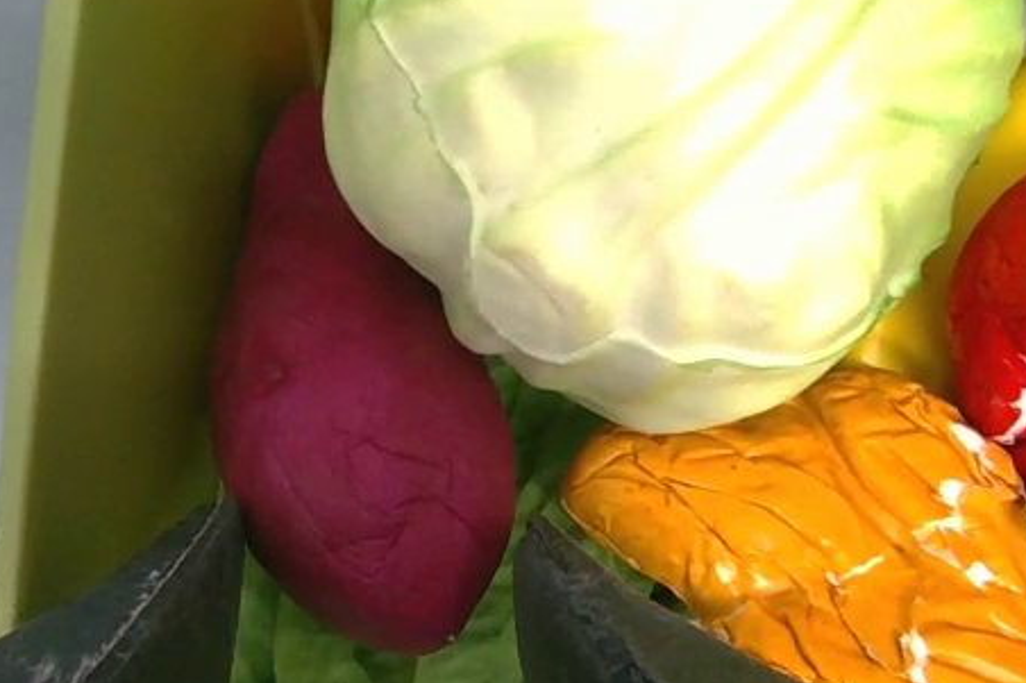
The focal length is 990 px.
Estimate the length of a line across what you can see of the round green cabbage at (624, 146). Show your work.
Actual span ≈ 8.6 cm
Edge pixels: (328, 146), (979, 146)
Apparent span = 979 - 328 = 651 px
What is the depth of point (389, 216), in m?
0.14
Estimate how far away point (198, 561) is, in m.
0.12
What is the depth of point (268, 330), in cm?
14.3
